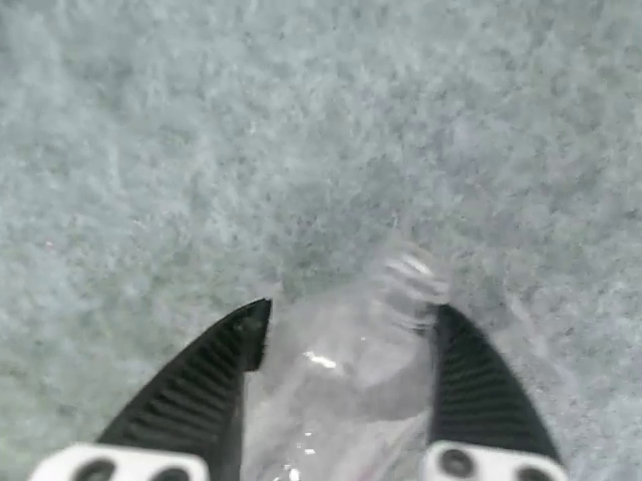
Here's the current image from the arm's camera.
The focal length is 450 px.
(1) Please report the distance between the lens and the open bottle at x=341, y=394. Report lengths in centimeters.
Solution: About 13.5 cm.
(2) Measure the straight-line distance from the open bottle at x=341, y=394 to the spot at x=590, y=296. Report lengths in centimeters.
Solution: Approximately 8.8 cm.
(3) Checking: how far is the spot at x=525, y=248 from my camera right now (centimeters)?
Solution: Estimated at 14.1 cm.
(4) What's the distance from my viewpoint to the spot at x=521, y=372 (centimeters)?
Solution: Depth: 15.4 cm.
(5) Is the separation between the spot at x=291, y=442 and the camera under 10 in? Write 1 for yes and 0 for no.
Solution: 1
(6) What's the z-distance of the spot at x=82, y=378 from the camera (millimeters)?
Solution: 138 mm, roughly.
